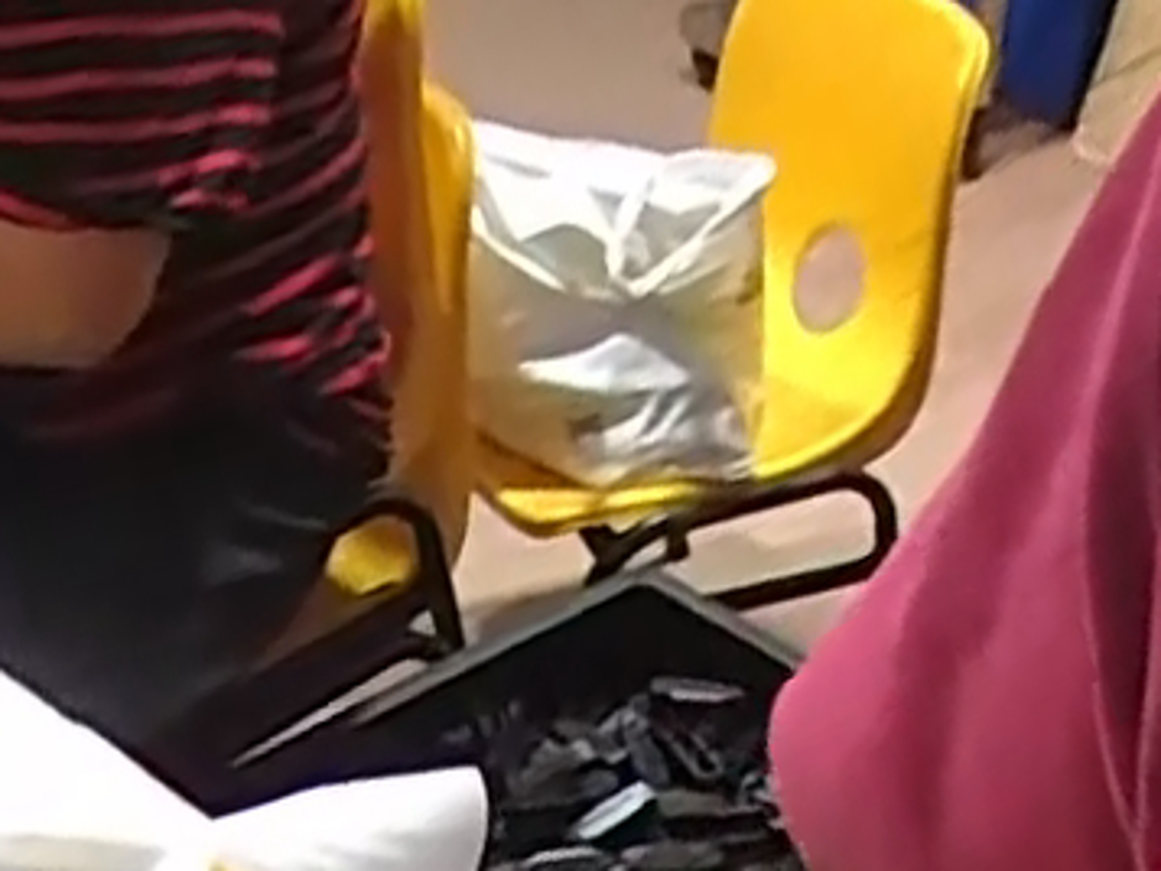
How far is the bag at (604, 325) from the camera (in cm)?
127.8
